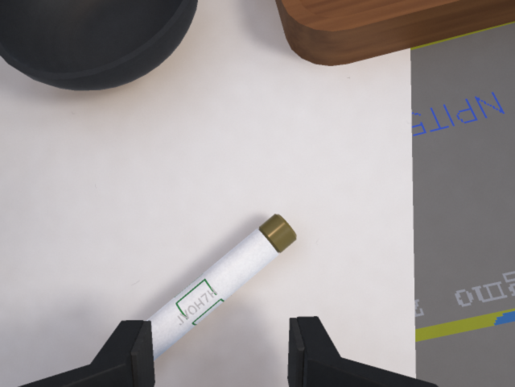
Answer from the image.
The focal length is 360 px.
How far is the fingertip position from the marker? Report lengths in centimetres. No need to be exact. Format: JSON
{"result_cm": 2}

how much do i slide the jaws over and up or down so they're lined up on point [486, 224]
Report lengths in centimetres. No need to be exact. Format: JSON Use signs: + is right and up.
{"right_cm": 10, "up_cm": 3}

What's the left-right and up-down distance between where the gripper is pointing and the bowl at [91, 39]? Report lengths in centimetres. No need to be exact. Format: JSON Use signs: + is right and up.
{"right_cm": -7, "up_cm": 11}

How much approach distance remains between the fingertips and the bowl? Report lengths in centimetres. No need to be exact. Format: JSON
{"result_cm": 11}

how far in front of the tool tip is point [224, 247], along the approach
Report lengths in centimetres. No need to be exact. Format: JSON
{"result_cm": 4}

